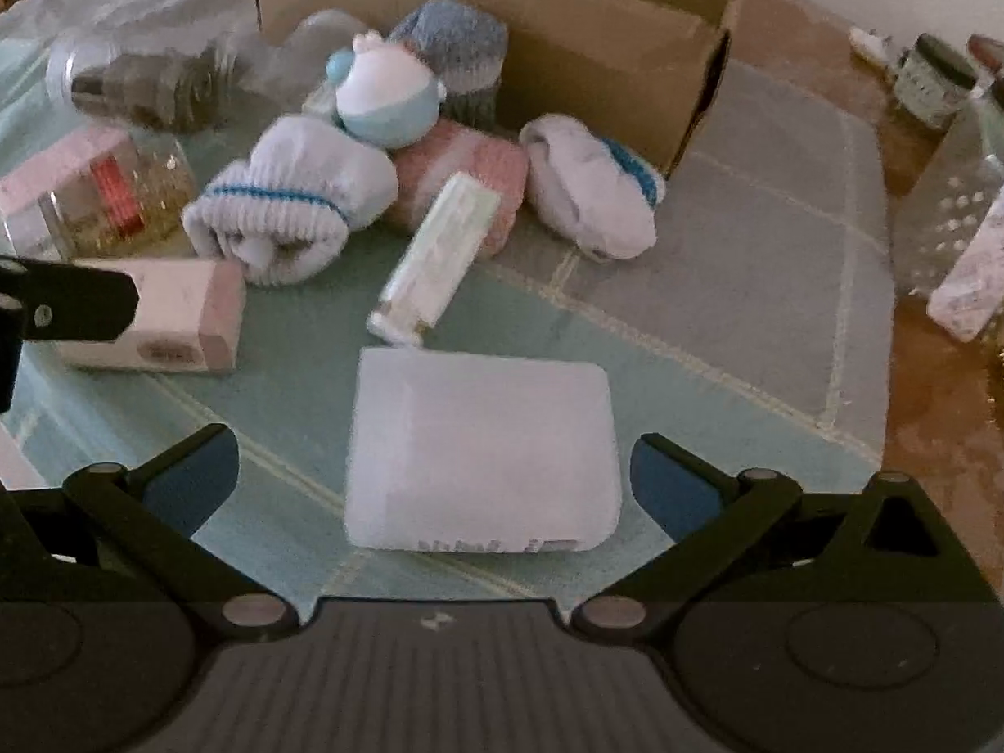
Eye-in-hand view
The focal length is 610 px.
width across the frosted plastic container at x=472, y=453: 8 centimetres
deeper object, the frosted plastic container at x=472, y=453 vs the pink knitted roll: the pink knitted roll
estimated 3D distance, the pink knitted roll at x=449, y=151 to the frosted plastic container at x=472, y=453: 15 centimetres
